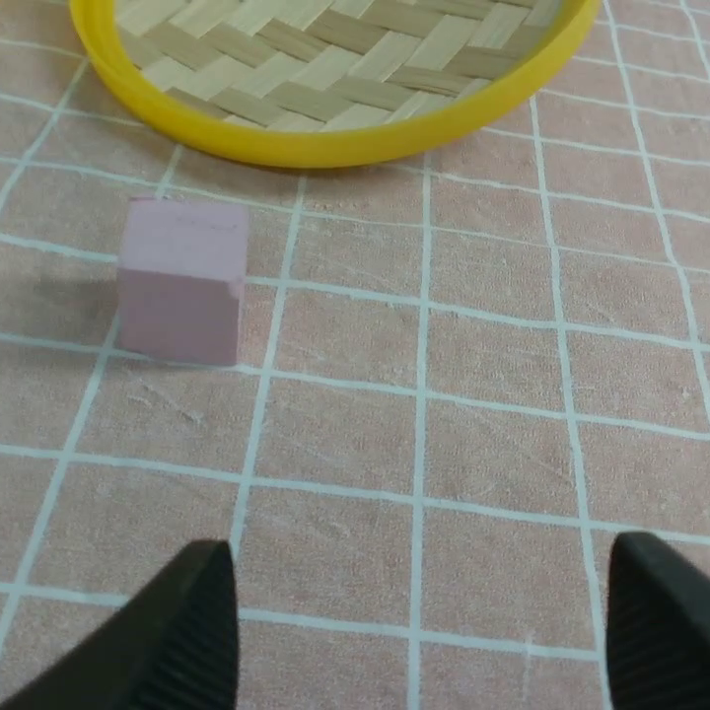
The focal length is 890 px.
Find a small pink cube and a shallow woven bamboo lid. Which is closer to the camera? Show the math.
Small pink cube: pixel (182, 249), depth ~ 25.3 cm
Shallow woven bamboo lid: pixel (283, 65), depth ~ 37.2 cm
Compare the depths: 25.3 < 37.2
Answer: small pink cube
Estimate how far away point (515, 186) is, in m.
0.360
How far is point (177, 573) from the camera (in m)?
0.104
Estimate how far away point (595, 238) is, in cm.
34.5
